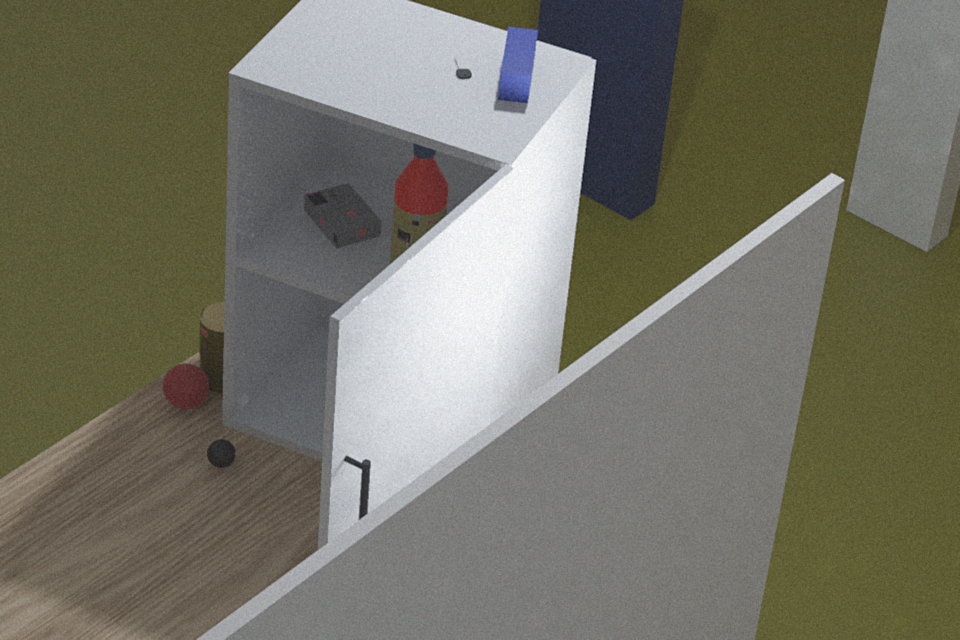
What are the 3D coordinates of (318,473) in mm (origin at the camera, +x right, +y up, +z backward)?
(-225, -213, -3761)

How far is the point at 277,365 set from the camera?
391.0cm

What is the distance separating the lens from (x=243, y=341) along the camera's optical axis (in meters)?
3.755

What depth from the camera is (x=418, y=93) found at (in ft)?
11.309

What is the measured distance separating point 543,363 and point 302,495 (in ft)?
1.257

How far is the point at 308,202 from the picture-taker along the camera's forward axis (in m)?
3.700

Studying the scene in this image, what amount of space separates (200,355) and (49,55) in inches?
92.38

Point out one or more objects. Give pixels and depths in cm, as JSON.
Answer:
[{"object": "block", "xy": [517, 65], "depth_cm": 343.8}]

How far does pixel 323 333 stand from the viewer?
13.045 ft

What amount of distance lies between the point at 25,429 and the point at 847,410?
158.5 centimetres

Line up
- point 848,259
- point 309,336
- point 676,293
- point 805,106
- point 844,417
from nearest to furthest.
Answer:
point 676,293 → point 309,336 → point 844,417 → point 848,259 → point 805,106

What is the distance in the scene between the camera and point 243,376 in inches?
149.51

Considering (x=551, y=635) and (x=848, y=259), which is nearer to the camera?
(x=551, y=635)

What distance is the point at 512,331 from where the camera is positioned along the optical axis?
3581mm

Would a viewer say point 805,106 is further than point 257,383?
Yes

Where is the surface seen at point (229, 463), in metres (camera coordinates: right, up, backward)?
(-0.346, -0.198, -3.740)

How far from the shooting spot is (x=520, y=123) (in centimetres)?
341.2

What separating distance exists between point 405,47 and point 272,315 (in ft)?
1.640
